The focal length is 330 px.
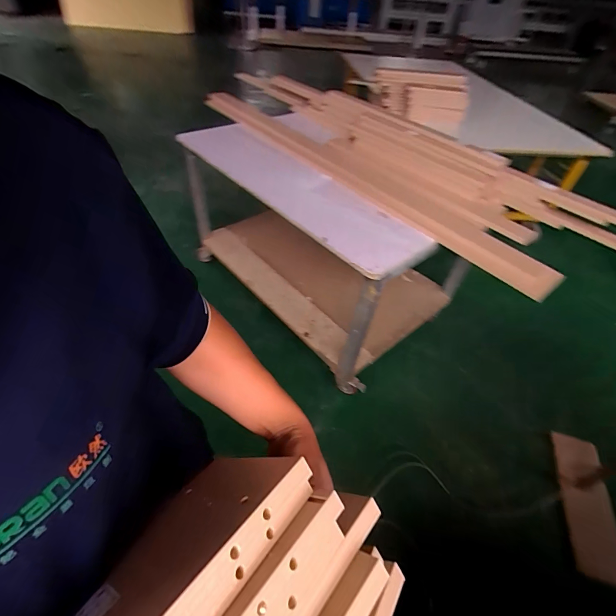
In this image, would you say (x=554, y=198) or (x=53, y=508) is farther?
(x=554, y=198)

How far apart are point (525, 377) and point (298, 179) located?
48.91 inches

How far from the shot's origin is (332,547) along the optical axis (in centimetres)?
26.2

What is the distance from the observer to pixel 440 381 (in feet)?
4.784

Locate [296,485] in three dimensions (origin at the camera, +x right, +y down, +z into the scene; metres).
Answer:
(-0.009, 0.145, 0.269)

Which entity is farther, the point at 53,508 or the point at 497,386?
the point at 497,386

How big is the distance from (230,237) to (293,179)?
0.776 m

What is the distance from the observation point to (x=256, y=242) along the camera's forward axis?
5.988 feet

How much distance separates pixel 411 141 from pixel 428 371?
0.971m

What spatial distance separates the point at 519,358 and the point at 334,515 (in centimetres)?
150.4

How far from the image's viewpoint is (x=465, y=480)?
117.1 centimetres

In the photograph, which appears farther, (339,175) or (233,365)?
(339,175)

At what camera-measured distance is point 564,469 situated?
1237mm

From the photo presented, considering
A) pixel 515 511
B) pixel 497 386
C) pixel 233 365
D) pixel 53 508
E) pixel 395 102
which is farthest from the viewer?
pixel 395 102

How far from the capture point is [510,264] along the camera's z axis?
36.92 inches

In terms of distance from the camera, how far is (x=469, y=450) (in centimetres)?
124.1

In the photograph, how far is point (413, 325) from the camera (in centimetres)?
150.5

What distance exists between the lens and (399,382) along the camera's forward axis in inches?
56.42

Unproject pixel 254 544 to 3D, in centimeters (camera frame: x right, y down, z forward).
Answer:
(-3.9, 17.0, 23.7)

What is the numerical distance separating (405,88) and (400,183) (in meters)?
0.953

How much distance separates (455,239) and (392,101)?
4.710ft

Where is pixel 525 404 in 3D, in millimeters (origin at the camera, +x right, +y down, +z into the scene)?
(888, 393, 1347)

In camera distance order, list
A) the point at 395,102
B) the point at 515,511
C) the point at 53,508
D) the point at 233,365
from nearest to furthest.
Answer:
the point at 53,508 < the point at 233,365 < the point at 515,511 < the point at 395,102
